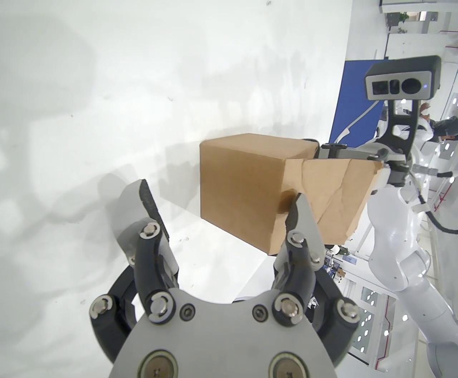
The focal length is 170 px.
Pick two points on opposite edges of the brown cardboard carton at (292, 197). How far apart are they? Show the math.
Physical span ≈ 14.5 cm
Opposite edges: (201, 186), (364, 206)
Apparent span = √((364 - 201)² + (206 - 186)²) = 164 px
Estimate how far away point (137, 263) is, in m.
0.070
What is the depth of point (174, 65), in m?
0.115
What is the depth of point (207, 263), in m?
0.227
